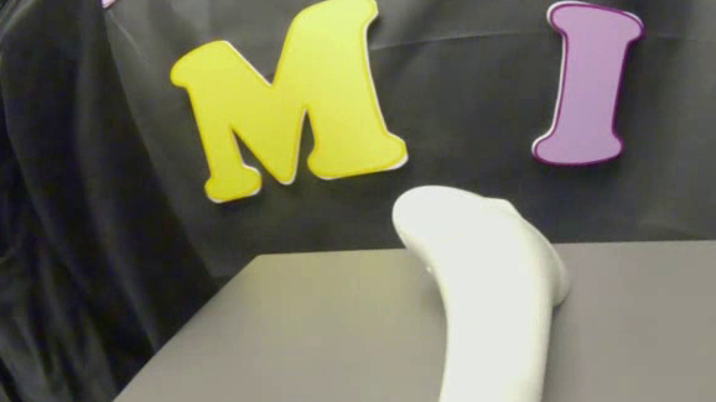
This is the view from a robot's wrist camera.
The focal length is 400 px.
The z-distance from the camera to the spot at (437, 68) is 53.0 cm.
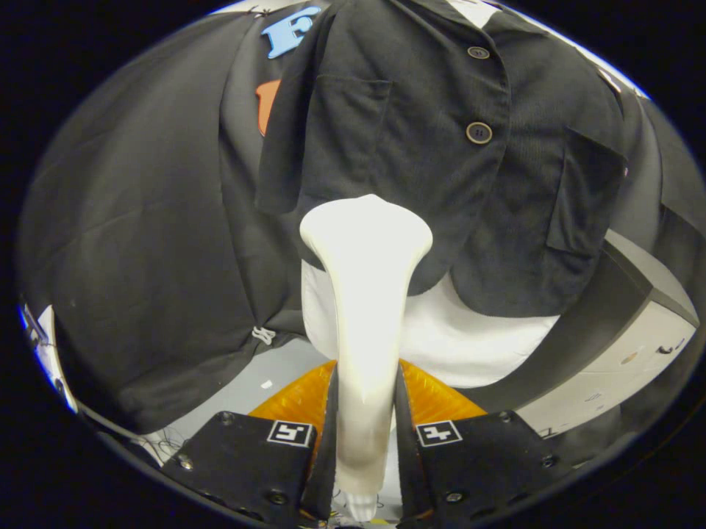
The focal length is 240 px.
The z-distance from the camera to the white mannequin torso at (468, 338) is 25.0 cm.
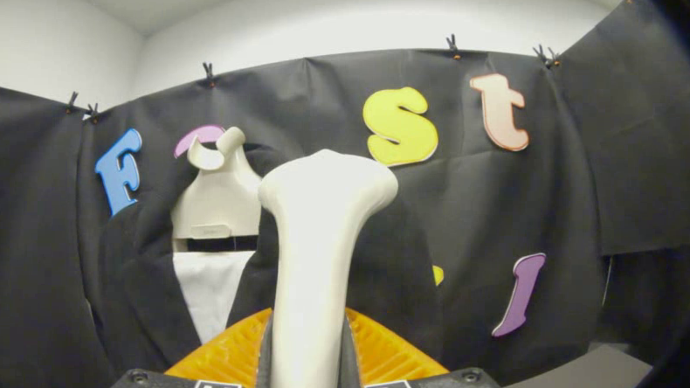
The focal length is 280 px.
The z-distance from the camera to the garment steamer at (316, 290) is 11.2 cm.
